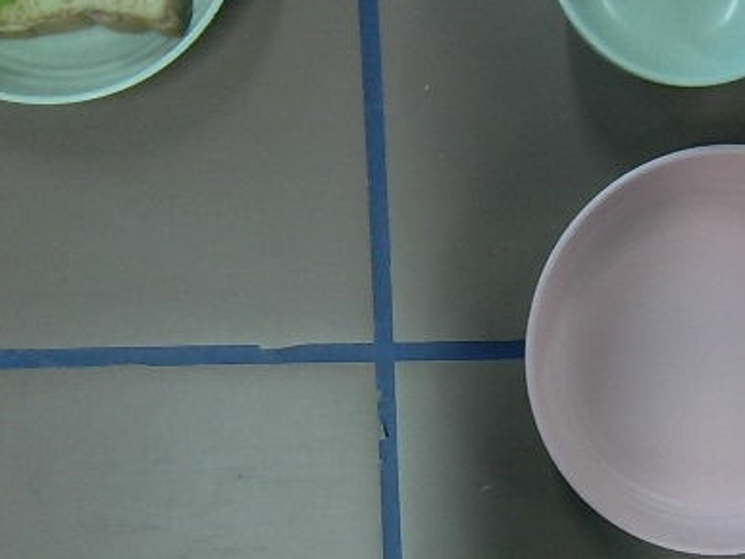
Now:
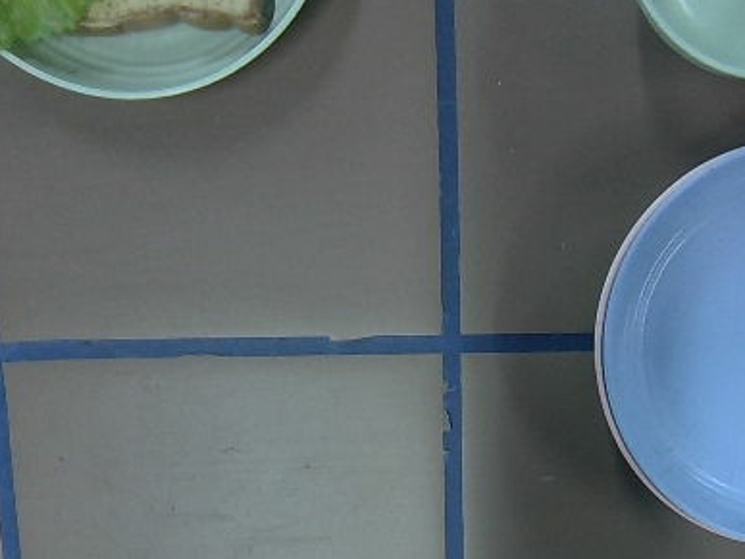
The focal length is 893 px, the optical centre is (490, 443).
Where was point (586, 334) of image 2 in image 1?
[519, 342]
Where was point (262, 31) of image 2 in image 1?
[181, 34]
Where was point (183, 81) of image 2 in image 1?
[102, 85]
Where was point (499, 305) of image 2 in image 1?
[431, 313]
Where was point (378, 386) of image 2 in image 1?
[310, 395]
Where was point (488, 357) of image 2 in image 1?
[421, 365]
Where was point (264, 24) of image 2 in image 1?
[182, 26]
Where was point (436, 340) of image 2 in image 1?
[368, 348]
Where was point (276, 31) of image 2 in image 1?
[193, 33]
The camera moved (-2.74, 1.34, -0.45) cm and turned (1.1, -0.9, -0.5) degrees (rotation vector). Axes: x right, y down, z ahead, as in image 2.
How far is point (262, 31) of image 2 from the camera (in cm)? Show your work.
Match in image 1: (181, 34)
Lens distortion: small
Corrected for the turn = (181, 34) rotated by (-1.1, 0.9, 0.5) degrees = (203, 54)
Shift in x = 203 − 262 = -59 px
Pixels from centre = 203 − 490 = -287 px
Depth = (focal length × move right − pixels from centre × move ahead) / shift = (893 × (-2.74) − (-287) × (-0.45)) / (-59) = (-2446.82 − 129.15) / (-59) = -2575.97 / (-59) = 43.7 cm
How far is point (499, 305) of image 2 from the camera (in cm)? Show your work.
Match in image 1: (431, 313)
Lens distortion: small
Corrected for the turn = (431, 313) rotated by (-1.1, 0.9, 0.5) degrees = (446, 330)
Shift in x = 446 − 499 = -53 px
Pixels from centre = 446 − 490 = -44 px
Depth = (focal length × move right − pixels from centre × move ahead) / shift = (893 × (-2.74) − (-44) × (-0.45)) / (-53) = (-2446.82 − 19.8) / (-53) = -2466.62 / (-53) = 46.5 cm
